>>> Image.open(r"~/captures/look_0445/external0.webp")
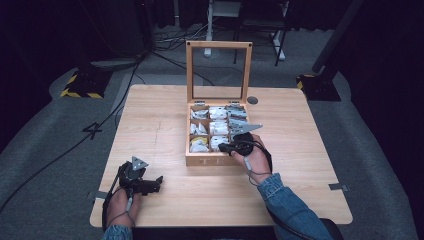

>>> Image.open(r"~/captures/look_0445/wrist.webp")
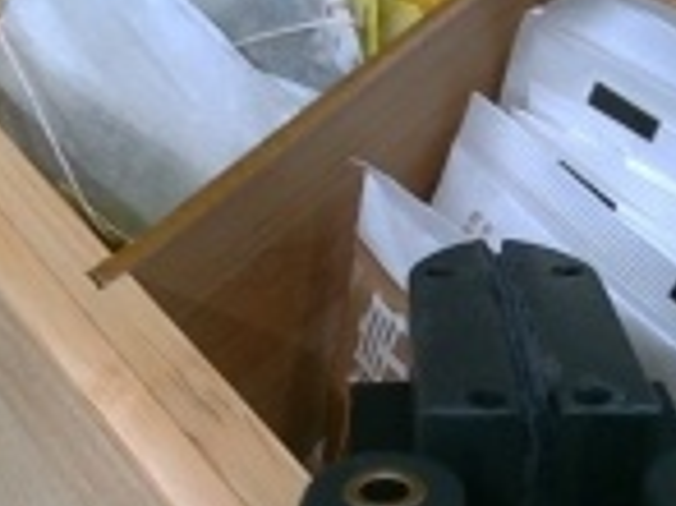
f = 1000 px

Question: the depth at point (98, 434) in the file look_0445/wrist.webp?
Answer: 186 mm

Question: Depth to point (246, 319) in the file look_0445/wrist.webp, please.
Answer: 127 mm

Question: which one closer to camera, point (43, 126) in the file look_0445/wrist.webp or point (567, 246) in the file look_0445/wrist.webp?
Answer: Point (567, 246) in the file look_0445/wrist.webp

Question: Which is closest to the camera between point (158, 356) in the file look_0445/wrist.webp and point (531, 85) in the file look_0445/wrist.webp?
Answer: Point (158, 356) in the file look_0445/wrist.webp

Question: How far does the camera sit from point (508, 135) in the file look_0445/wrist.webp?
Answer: 123 mm

